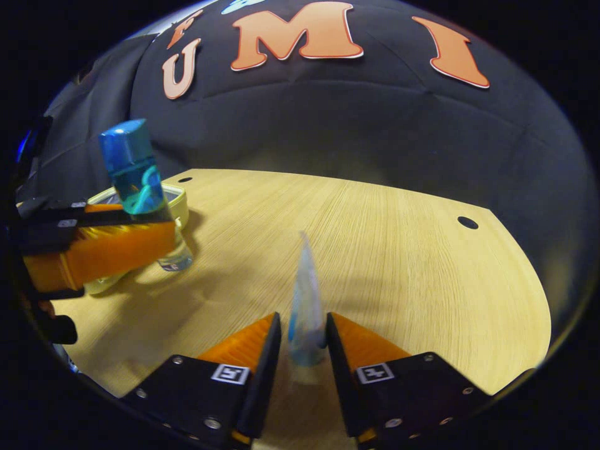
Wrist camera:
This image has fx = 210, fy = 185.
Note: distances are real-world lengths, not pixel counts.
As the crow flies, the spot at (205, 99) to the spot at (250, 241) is fifty-eight centimetres.
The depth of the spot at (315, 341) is twelve centimetres.
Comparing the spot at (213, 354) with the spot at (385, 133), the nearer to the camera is the spot at (213, 354).
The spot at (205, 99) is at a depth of forty-eight centimetres.
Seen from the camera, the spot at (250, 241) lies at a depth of thirty-one centimetres.
